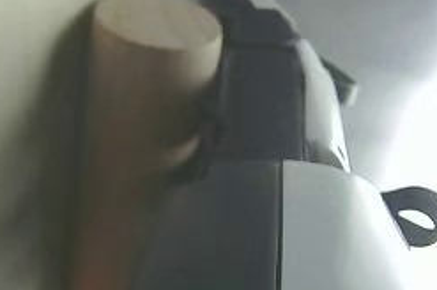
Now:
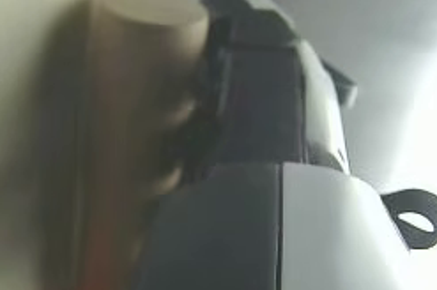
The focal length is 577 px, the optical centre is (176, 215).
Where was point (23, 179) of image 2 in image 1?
out of view
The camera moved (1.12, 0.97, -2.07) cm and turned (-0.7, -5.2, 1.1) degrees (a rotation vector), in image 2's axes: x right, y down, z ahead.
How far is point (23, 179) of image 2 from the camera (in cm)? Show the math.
Same point in image 1: out of view, so can't triangulate
Depth ≈ 13.9 cm
